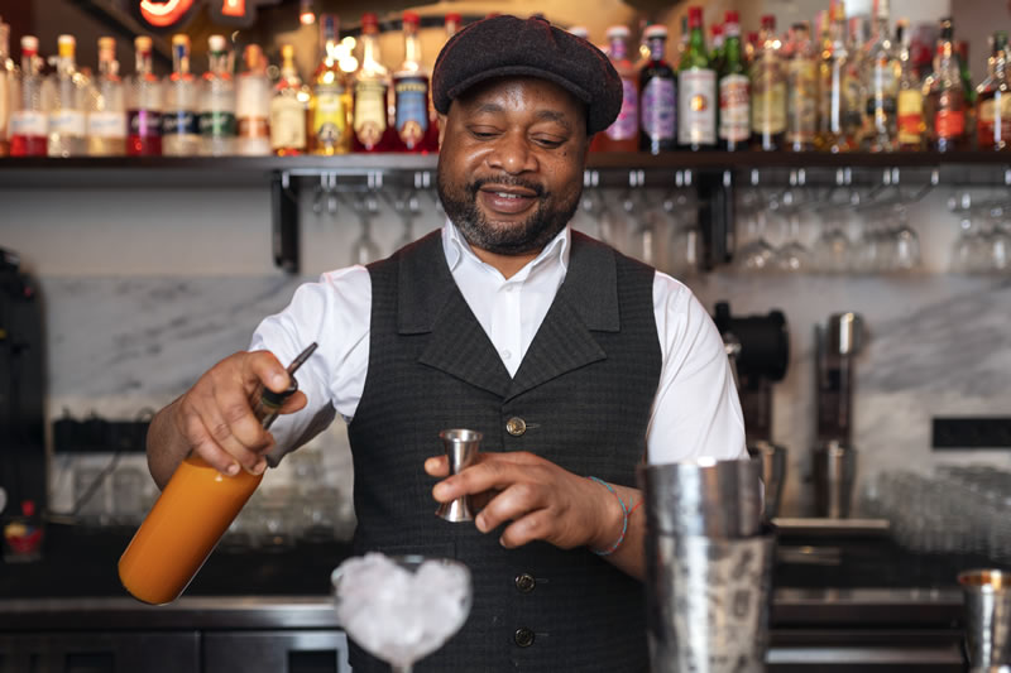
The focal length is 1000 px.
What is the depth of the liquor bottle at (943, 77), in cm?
242.2
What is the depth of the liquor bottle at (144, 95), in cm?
238.3
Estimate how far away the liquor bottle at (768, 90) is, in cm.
238.5
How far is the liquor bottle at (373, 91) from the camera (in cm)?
235.2
